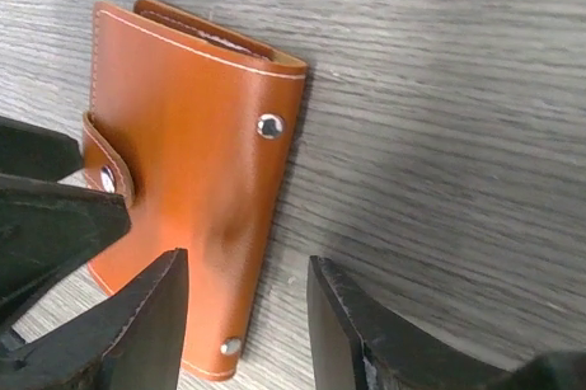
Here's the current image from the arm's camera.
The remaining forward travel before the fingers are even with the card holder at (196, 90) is 35 millimetres.
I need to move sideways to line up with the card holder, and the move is 12 millimetres left.
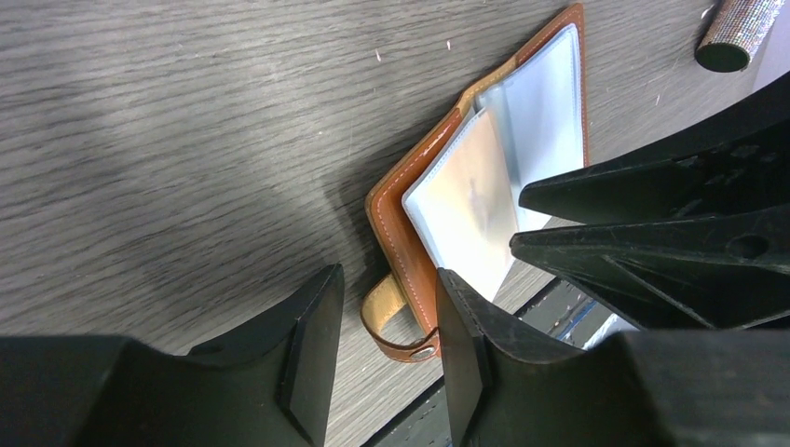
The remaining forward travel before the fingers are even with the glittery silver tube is 246 millimetres.
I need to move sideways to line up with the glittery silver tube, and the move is 282 millimetres right.
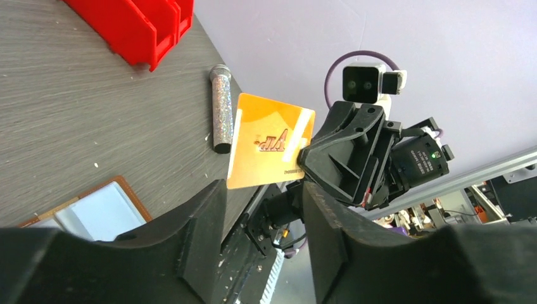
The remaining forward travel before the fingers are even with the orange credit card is 42 millimetres.
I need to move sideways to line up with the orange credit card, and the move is 6 millimetres right.
